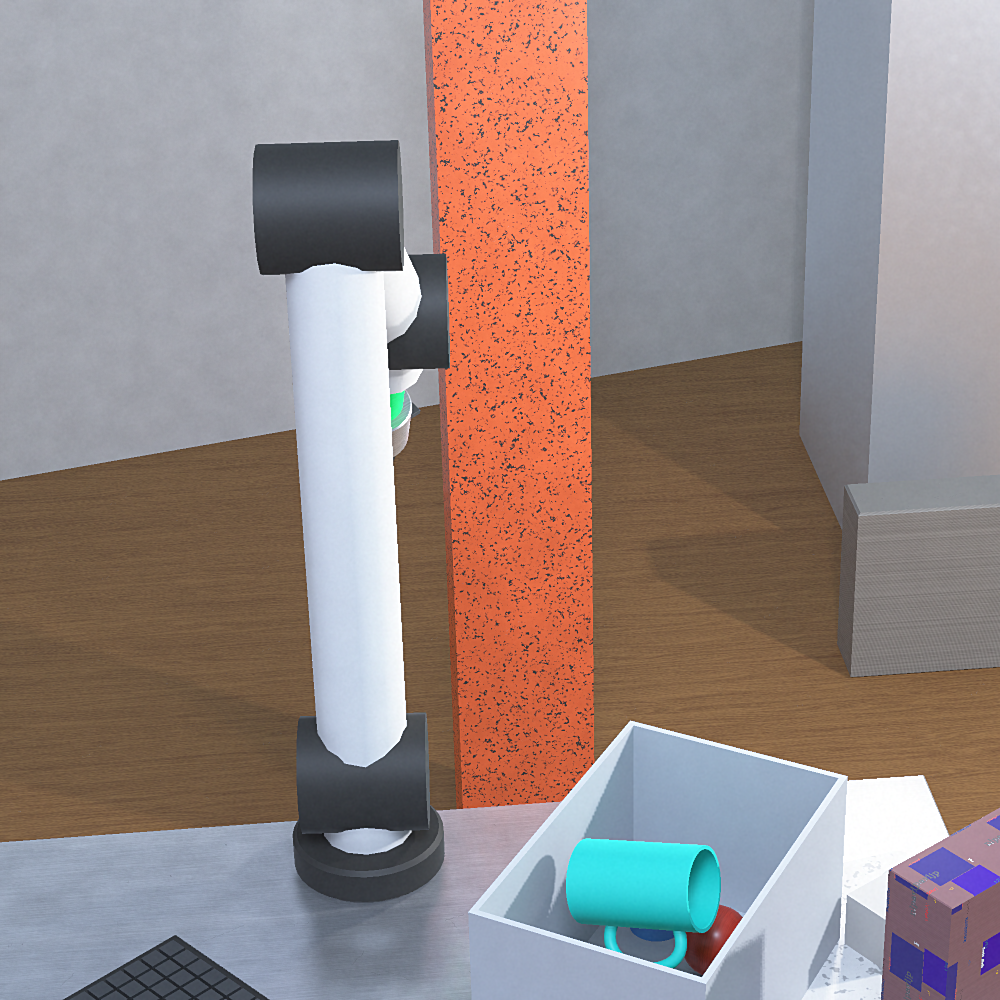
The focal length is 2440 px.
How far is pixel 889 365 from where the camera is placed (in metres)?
4.02

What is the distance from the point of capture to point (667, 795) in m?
2.14

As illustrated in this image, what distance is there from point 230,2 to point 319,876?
99.45 inches

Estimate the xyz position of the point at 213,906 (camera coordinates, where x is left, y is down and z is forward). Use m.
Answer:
(0.257, 0.364, 2.189)

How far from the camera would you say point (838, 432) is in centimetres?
433.7

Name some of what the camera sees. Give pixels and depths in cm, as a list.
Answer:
- mug [644, 889]: 193.9 cm

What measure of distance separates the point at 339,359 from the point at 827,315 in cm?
250.6

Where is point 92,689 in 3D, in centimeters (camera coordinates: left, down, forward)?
(66.1, 30.7, 396.1)

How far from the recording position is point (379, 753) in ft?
7.05

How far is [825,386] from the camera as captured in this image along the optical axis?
14.520 ft

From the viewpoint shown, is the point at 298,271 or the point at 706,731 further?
the point at 706,731

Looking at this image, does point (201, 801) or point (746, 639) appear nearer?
point (201, 801)

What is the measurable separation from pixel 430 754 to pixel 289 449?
110.5cm

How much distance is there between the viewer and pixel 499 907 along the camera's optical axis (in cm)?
193.4

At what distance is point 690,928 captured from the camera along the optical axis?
193.7 cm

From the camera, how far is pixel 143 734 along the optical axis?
12.597 feet

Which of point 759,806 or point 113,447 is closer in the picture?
point 759,806

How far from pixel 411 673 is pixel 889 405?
2.983 ft
